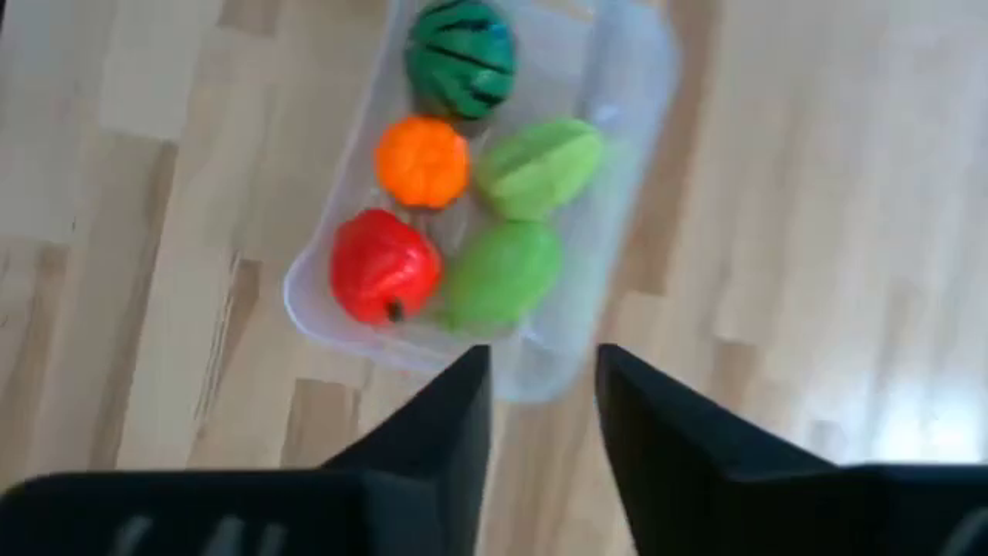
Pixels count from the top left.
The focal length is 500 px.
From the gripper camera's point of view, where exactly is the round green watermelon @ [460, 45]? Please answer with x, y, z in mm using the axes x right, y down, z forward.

(-20, -115, 243)

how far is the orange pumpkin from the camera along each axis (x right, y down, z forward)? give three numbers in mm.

(-40, -65, 253)

